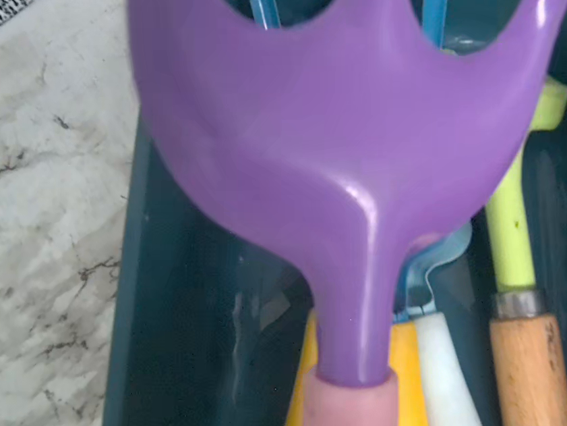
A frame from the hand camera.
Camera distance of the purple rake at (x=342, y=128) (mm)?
65 millimeters

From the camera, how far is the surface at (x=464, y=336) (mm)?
160 millimeters

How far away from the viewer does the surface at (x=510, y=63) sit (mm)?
74 millimeters

